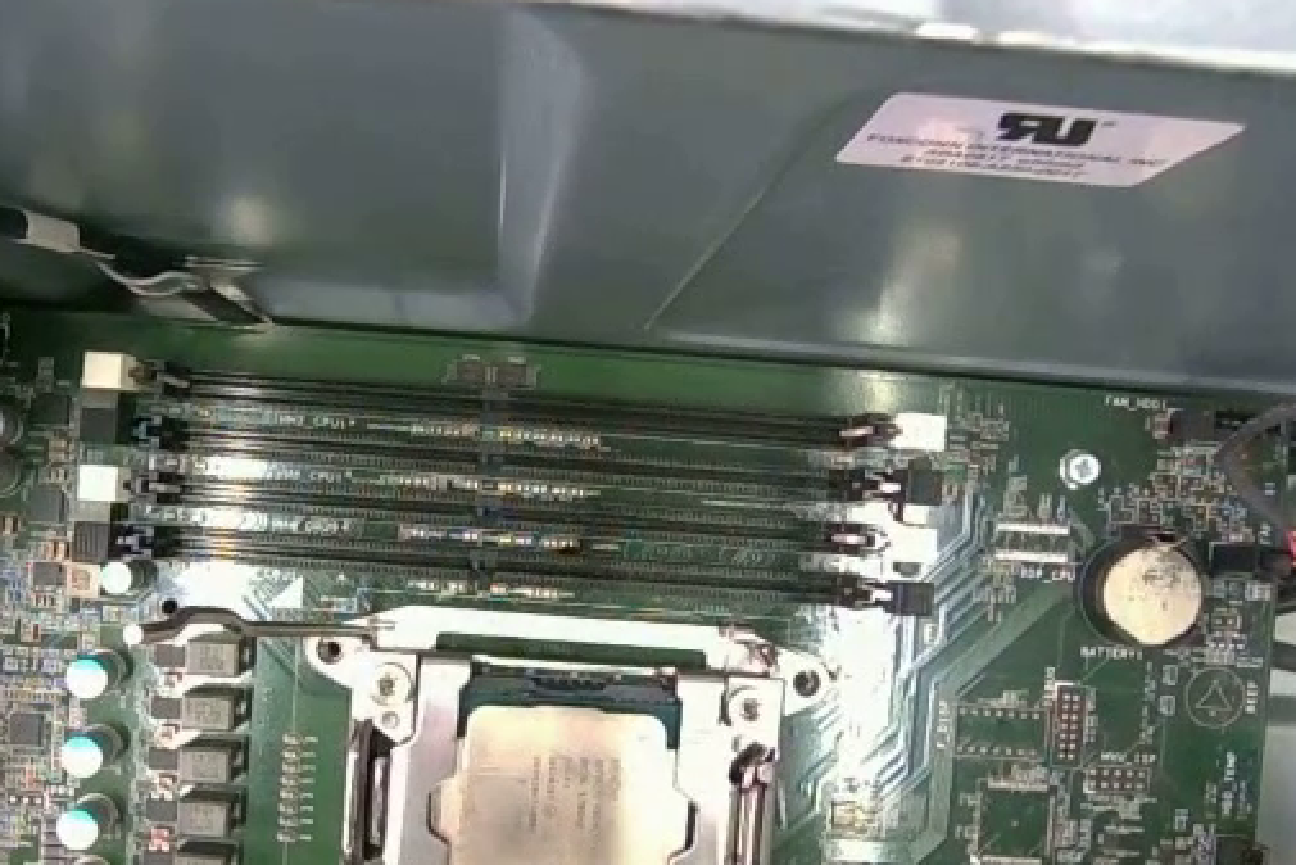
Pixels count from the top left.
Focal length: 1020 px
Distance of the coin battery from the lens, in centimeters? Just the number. 19.8
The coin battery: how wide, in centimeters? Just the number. 2.3
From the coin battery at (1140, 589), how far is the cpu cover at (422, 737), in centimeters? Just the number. 14.3
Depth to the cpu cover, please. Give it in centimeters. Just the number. 19.5
